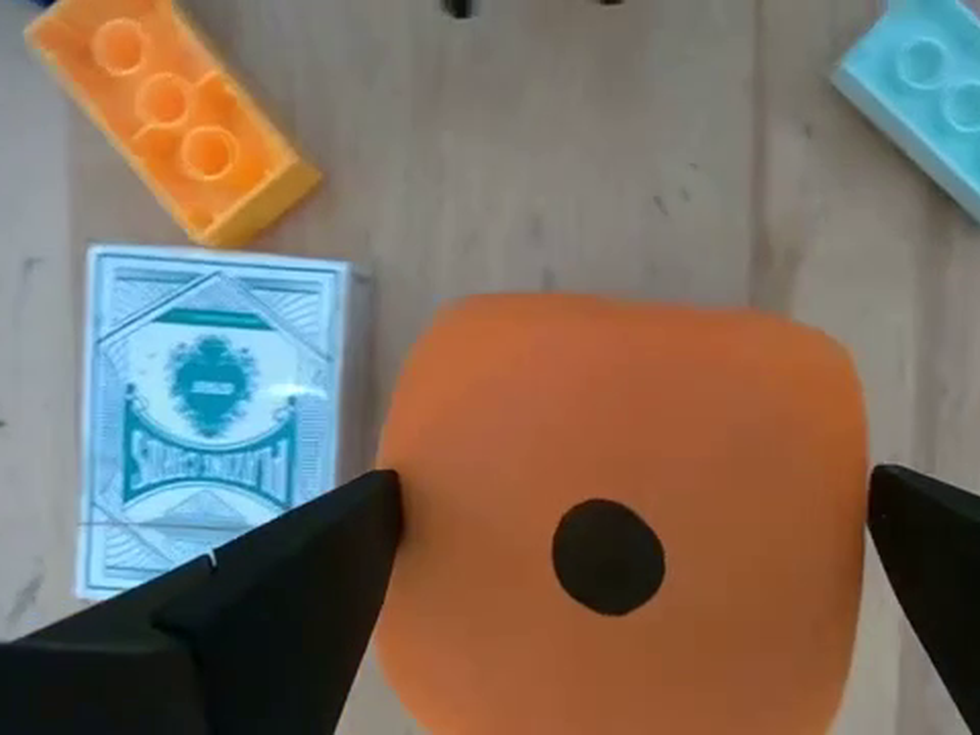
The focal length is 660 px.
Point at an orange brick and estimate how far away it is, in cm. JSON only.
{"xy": [170, 117], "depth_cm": 15.5}
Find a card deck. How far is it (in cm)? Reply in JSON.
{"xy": [213, 415], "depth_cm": 16.2}
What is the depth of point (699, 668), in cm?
10.1
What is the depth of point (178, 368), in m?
0.161
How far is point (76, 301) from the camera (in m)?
0.178
